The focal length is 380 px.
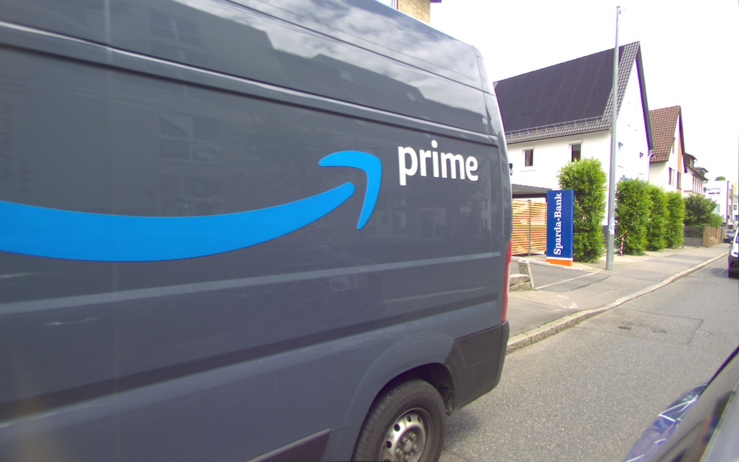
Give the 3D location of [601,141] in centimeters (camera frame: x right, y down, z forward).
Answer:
(1436, -494, 2320)

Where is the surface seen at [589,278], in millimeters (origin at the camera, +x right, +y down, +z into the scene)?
(6172, 1368, 10474)

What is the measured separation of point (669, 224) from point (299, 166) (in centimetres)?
3201

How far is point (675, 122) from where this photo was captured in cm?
3516

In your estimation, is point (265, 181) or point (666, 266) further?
point (666, 266)

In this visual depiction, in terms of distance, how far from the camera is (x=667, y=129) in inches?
1384

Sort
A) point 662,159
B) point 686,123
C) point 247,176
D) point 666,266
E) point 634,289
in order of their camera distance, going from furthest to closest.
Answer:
point 686,123 → point 662,159 → point 666,266 → point 634,289 → point 247,176

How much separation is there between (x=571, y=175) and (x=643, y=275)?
4.18 meters

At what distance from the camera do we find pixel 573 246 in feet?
45.3

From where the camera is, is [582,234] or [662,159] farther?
[662,159]

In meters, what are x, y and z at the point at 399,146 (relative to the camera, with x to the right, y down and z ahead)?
(0.18, -0.40, 2.02)

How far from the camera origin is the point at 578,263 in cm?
1298

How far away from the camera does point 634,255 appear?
17358mm

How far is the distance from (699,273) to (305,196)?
16206 millimetres

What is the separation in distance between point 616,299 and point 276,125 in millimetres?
8622

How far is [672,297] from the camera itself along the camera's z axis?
27.2 ft

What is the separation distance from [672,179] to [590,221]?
93.0ft

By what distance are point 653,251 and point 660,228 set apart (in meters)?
2.12

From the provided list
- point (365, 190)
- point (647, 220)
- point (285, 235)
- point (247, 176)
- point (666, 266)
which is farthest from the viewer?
point (647, 220)

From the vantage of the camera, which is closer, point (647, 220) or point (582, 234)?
point (582, 234)

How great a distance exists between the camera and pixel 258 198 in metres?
1.43

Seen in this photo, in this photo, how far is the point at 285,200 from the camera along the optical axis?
1505mm

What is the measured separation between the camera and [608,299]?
25.4 ft
